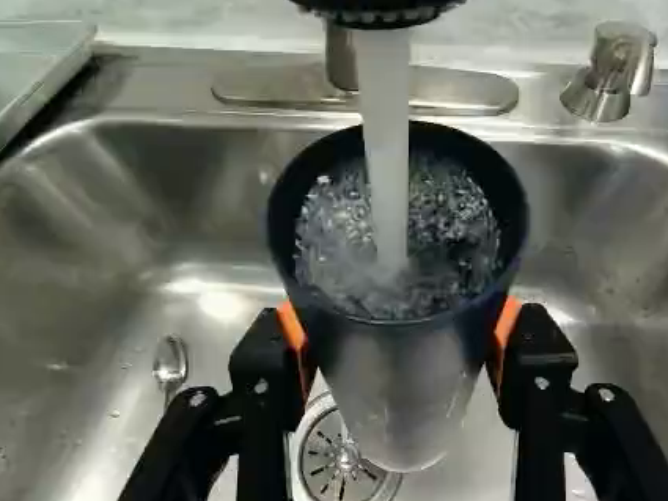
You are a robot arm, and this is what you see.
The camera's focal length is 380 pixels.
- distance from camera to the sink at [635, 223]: 26.3 centimetres.
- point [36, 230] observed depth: 34.6 centimetres.
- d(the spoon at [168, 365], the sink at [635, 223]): 45.7 centimetres.
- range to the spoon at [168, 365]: 42.5 centimetres.
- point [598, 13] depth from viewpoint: 27.6 centimetres.
